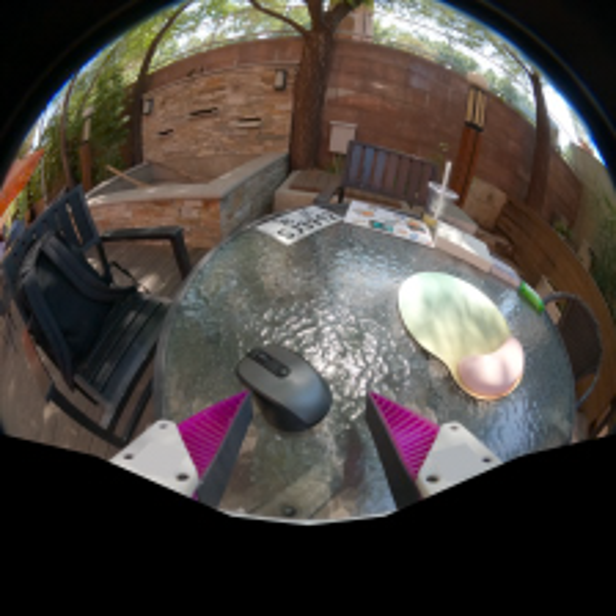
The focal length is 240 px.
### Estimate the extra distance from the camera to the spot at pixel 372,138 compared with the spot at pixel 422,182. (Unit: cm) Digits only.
153.9

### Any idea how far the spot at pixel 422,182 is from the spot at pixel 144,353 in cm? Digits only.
136.8

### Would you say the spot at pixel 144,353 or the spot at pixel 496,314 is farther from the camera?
spot at pixel 144,353

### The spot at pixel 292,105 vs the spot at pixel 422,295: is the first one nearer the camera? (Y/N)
N

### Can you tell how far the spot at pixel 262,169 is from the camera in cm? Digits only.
194.5

